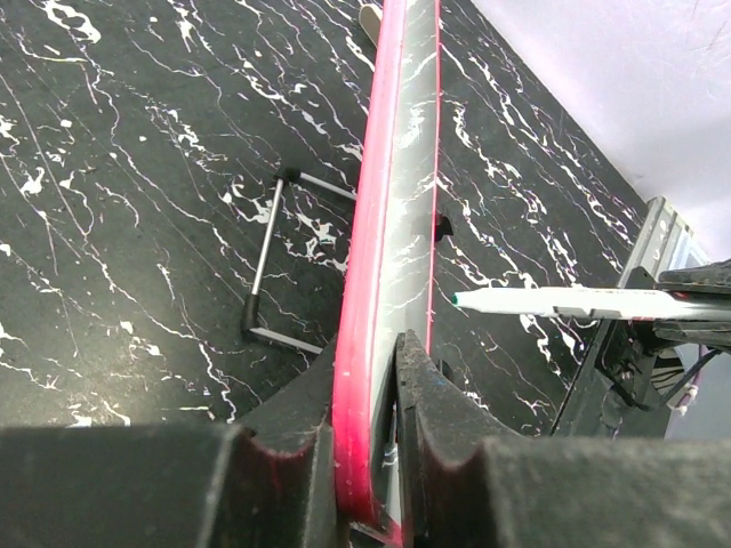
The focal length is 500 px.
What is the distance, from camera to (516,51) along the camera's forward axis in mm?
722

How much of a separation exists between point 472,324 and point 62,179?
34.2 centimetres

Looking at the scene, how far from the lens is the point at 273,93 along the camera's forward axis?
17.74 inches

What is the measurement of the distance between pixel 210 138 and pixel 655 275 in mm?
587

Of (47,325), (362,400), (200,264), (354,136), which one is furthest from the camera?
(354,136)

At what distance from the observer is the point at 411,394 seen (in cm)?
9.2

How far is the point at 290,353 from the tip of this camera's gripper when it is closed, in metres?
0.219

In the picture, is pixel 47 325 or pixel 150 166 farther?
pixel 150 166

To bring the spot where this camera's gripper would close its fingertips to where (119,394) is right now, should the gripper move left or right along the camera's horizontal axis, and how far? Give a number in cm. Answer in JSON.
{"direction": "left", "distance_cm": 14.7}

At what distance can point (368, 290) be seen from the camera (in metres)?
0.095

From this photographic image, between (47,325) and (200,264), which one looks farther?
(200,264)

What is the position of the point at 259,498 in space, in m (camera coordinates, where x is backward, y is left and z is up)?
(-0.044, 0.009, -0.020)

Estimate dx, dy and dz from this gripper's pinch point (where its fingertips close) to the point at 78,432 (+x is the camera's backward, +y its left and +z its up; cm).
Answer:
(11.4, 2.2, 0.8)

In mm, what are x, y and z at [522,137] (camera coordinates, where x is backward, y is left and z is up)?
(-631, -203, 176)

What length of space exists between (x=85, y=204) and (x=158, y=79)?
0.425 ft

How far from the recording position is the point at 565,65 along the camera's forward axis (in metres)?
0.713

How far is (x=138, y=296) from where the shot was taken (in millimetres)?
322

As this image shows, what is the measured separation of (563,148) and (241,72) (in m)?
0.447

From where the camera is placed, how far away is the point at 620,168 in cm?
74.7

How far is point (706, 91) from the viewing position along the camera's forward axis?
2.076 ft

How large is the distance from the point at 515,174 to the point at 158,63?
39.8 centimetres

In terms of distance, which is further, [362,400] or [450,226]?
[450,226]

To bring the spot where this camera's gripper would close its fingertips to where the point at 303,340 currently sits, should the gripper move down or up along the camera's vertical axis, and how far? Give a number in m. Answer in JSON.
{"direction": "down", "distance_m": 0.030}

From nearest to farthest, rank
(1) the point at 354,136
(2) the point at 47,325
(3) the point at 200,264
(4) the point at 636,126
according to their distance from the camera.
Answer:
(2) the point at 47,325 → (3) the point at 200,264 → (1) the point at 354,136 → (4) the point at 636,126

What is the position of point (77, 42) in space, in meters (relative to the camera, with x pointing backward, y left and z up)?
(-0.375, 0.217, 0.174)

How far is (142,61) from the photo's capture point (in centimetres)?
39.6

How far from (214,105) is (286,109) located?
6.6 cm
